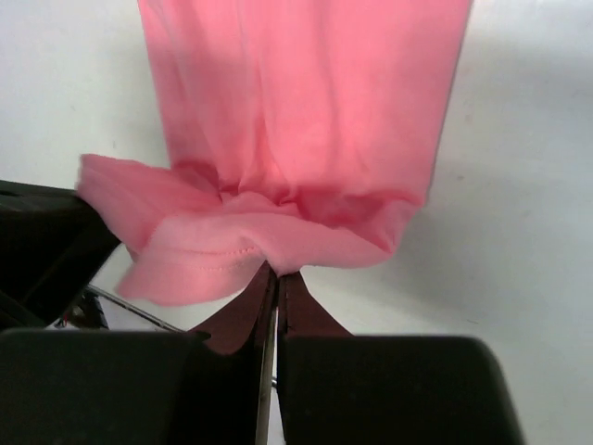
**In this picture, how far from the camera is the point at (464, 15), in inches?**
Approximately 6.1in.

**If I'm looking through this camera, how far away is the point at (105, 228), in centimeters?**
Approximately 19.2cm.

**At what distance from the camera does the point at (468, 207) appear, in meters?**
Approximately 0.195m.

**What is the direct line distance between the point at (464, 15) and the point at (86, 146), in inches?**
Approximately 12.1in.

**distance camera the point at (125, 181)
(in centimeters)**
Approximately 19.1cm.

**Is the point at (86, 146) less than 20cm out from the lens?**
No.

